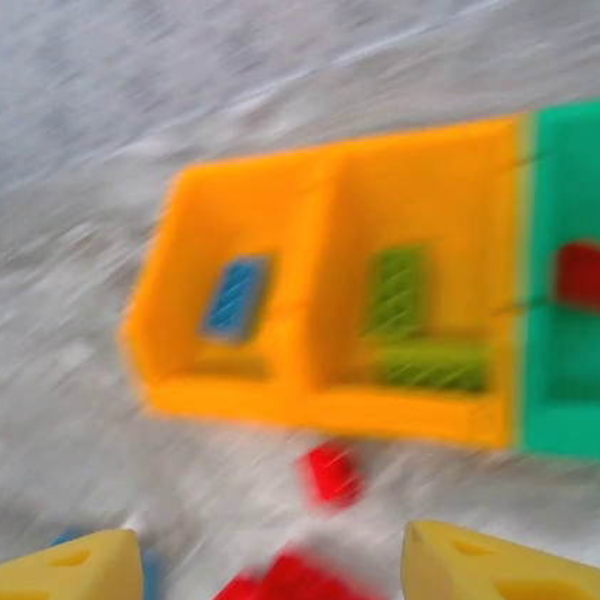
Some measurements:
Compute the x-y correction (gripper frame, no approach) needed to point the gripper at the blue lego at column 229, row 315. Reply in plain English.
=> To line the gripper up with the blue lego at column 229, row 315 in its own frame, it should move 1.0 in to the left and 3.3 in down.
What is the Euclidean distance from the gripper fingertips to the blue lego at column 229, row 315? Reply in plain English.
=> The Euclidean distance from the gripper fingertips to the blue lego at column 229, row 315 is 12.6 in.
